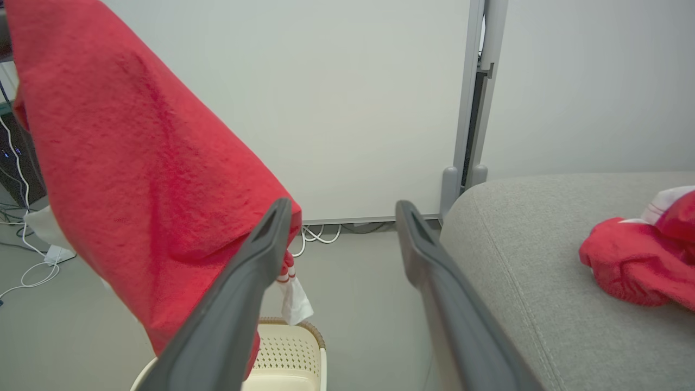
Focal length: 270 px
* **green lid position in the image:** not found
* **pixel of the hanging garment:** (136,163)
* **the basket z-depth:** 0.51m
